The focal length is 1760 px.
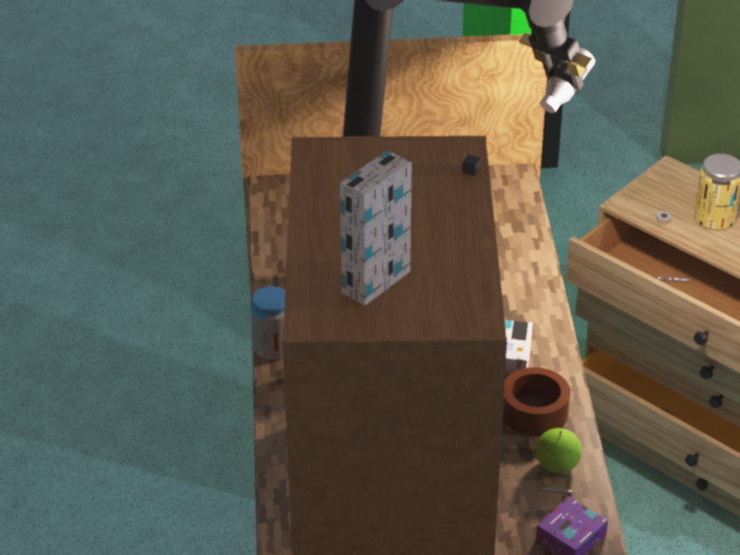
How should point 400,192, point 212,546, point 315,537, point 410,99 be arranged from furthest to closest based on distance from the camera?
point 212,546
point 410,99
point 315,537
point 400,192

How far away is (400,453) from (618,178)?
262.4 cm

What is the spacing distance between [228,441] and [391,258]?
188.6 cm

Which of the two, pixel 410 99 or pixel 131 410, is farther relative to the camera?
pixel 131 410

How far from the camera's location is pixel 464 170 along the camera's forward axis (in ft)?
7.62

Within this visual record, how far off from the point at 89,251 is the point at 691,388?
64.15 inches

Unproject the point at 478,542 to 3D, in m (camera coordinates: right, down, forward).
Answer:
(0.142, 0.346, 2.293)

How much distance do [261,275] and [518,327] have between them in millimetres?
475

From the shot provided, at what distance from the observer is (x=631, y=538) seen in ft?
12.15

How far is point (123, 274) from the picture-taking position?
4.39 m

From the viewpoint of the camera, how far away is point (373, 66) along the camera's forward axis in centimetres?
268.3

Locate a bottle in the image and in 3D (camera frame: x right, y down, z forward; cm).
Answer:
(561, 85), at (31.3, -31.5, 288.2)

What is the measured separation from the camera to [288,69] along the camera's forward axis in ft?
10.15

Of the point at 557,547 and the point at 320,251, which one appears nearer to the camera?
the point at 320,251

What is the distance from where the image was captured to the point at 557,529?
2.52 m

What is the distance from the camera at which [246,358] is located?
13.601 ft

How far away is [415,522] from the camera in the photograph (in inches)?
89.27

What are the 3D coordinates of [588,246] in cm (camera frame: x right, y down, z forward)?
(43.5, -6.2, 349.8)
